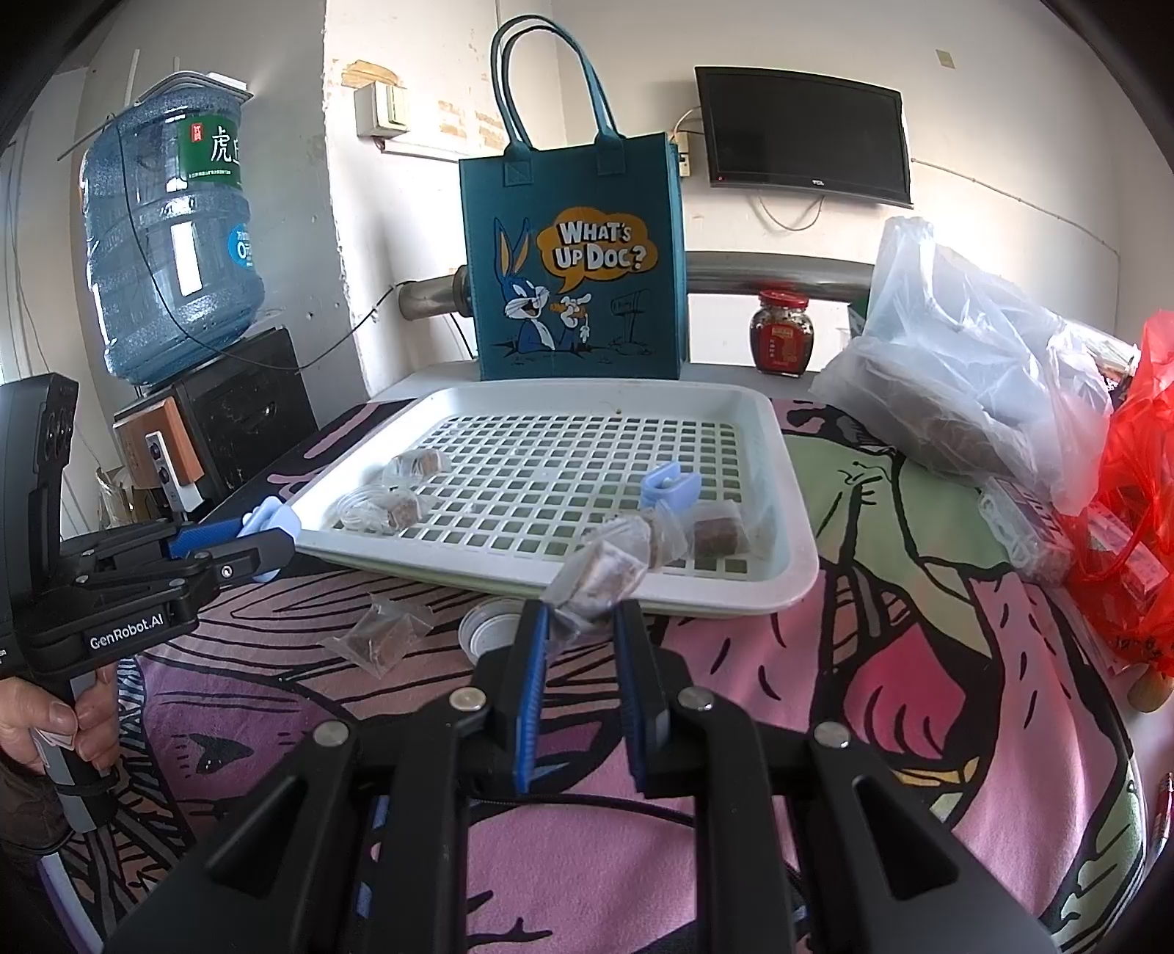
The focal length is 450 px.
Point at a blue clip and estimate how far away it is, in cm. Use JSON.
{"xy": [670, 488], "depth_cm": 24.6}
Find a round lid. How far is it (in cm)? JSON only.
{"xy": [776, 296], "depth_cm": 47.0}
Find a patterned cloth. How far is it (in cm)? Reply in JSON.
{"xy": [919, 641], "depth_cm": 16.4}
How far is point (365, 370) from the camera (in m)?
0.57
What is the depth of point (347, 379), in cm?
57.1
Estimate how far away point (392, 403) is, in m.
0.50
